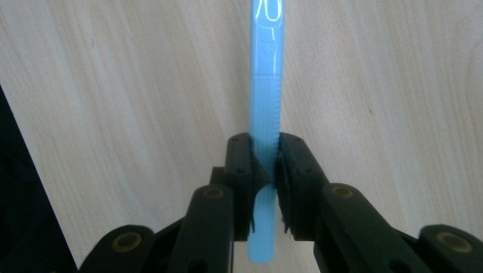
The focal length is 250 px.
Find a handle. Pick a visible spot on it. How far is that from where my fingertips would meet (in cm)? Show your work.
Where the fingertips would meet: at (260, 150), depth ~ 11.2 cm
Handle: at (264, 85), depth ~ 8.9 cm
Ahead = object depth - fingertip depth = 8.9 - 11.2 = -2.3 cm
Right of the fingertips ~ 0.0 cm
Down from the fingertips ~ -2.5 cm
Straight-line distance = sqrt(ahead**2 + right**2 + down**2) = sqrt((-2.3)**2 + 0.0**2 + (-2.5)**2) = 3.4 cm
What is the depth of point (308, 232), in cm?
7.7
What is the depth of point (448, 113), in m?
0.130
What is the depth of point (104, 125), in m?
0.138
